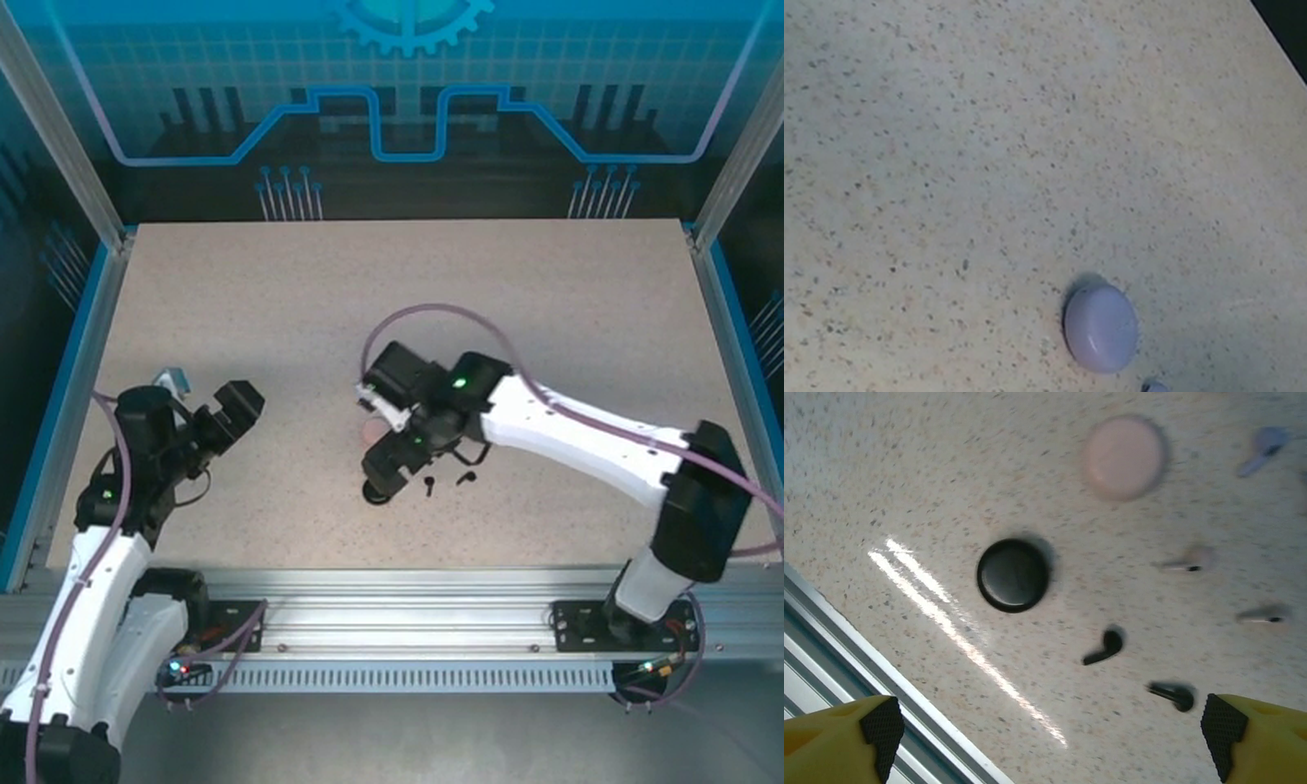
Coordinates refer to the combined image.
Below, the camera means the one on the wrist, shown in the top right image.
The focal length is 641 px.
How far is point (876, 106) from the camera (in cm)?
28.2
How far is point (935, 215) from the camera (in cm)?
29.6
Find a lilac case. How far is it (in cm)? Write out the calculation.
Position in the image: (1099, 327)
Edge pixels: (1100, 278), (1100, 373)
Size in the image = 373 - 278 = 95 px
Actual size ~ 5.1 cm
Distance from the camera = focal length * actual size / size in the image = 641 * 5.1 / 95 = 34.4 cm
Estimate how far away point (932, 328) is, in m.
0.285
